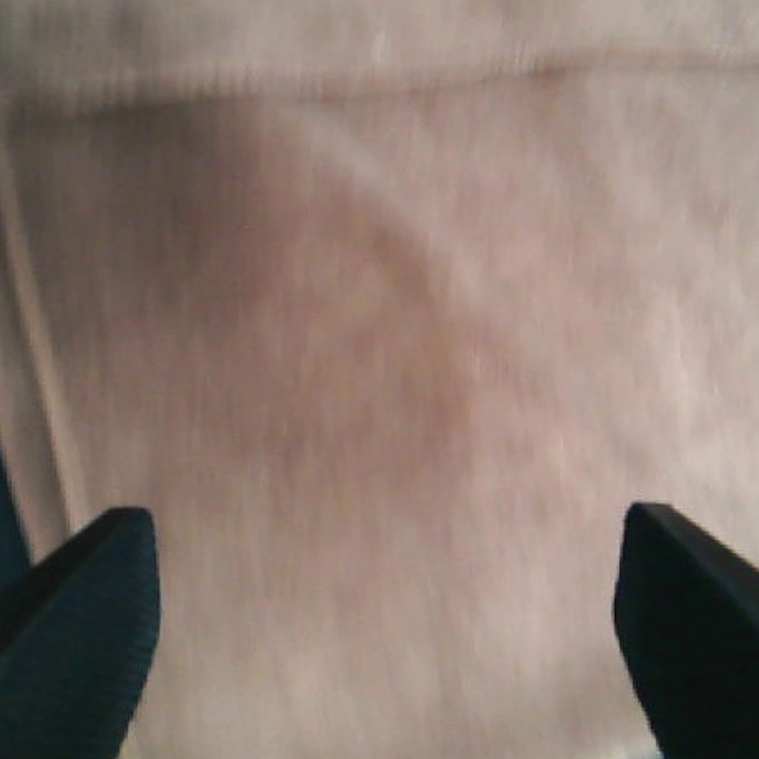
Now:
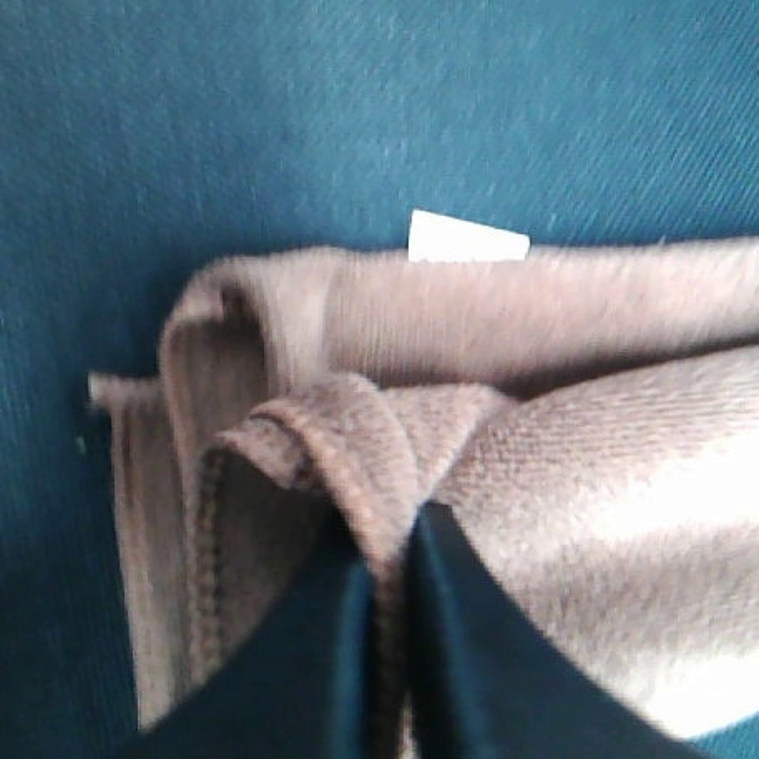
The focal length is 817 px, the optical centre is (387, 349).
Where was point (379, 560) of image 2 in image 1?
moved
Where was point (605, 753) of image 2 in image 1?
on the gripper
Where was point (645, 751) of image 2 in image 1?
on the gripper
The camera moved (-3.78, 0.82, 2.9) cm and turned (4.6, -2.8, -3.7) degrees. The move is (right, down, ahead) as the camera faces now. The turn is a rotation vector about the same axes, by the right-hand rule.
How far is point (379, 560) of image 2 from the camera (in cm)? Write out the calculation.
In image 1: it moved, so can't triangulate
Depth by eye ~ 9.9 cm
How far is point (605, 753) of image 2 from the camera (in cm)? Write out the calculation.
In image 1: it moves with the camera, so can't triangulate
Depth by eye ~ 6.2 cm
